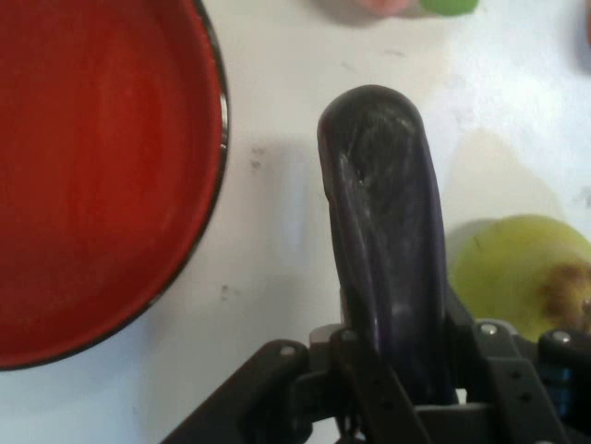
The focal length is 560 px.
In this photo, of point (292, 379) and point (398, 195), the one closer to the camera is point (292, 379).
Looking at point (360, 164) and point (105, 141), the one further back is point (105, 141).
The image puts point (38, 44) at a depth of 29.6 cm.
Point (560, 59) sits 29.8 cm from the camera.
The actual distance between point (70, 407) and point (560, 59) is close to 32.6 cm.
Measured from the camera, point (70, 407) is 31.4 cm away.
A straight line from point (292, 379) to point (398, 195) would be 6.2 cm long.
